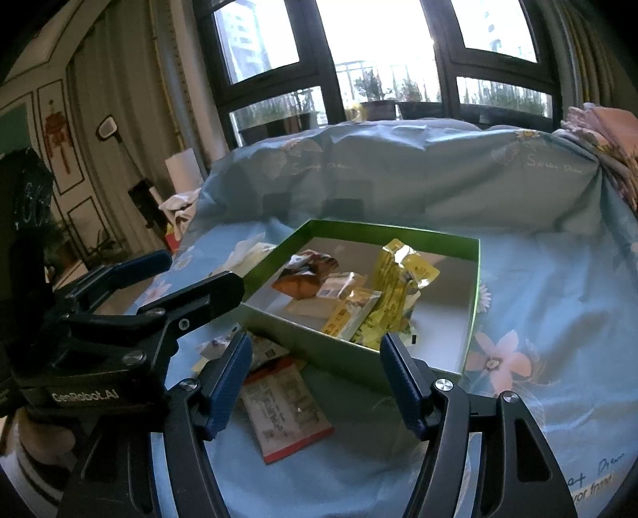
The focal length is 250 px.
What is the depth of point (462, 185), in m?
0.43
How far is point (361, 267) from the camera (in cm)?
36.3
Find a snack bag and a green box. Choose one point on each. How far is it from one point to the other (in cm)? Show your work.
Snack bag: pixel (306, 270), depth ≈ 28.1 cm
Green box: pixel (446, 306), depth ≈ 27.8 cm
Offset in the image plane ≈ 18.0 cm
Depth offset = 28.1 - 27.8 = 0.3 cm
Distance = √(offset in the image plane² + depth offset²) = √(18.0² + 0.3²) = 18.0 cm
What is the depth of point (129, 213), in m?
1.59
